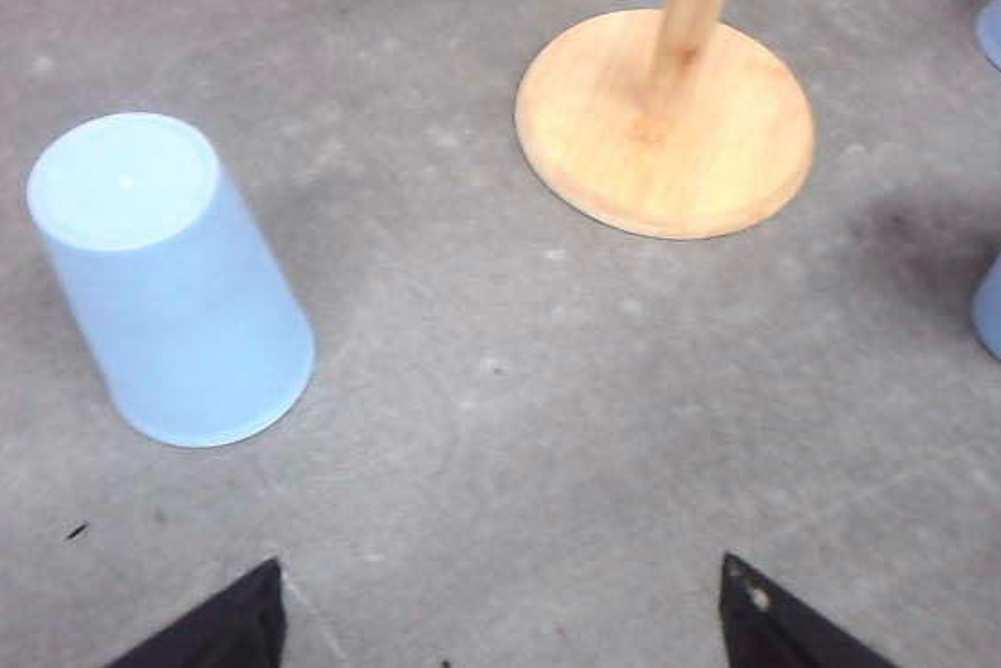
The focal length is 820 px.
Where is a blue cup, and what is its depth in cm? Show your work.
Position in the image: (193, 324)
Endpoints: (91, 122), (247, 435)
Apparent size = sqrt((247 - 91)**2 + (435 - 122)**2) = 350 px
Physical size ~ 12.7 cm
Distance = focal length * physical size / apparent size = 820 * 12.7 / 350 = 29.8 cm
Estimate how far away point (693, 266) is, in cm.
38.8
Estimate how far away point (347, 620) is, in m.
0.302
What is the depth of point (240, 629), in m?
0.104
